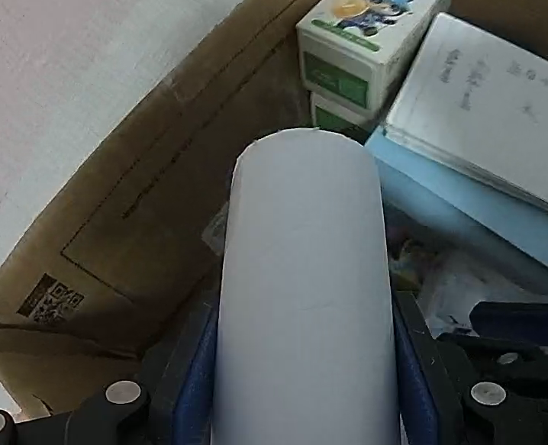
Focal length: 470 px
Q: Which is the closer of the two, the surface at (340, 285) or the surface at (132, 146)?
A: the surface at (340, 285)
Q: What's the depth to the surface at (353, 420)?
A: 8.8cm
Q: Of the surface at (259, 235) and the surface at (96, 203), which is a longer way from the camera?
A: the surface at (96, 203)
Q: From the camera, how far is the surface at (112, 336)?
A: 24.0cm
